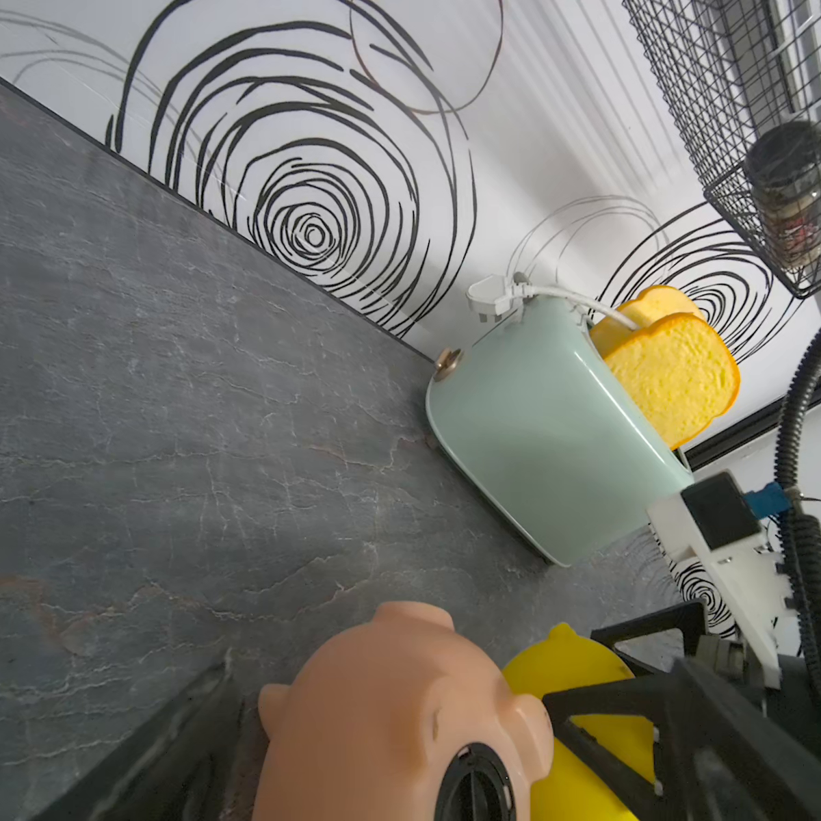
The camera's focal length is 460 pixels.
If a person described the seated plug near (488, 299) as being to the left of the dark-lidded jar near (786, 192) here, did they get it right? Yes
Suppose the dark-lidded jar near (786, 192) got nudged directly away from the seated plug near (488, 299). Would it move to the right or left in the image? Right
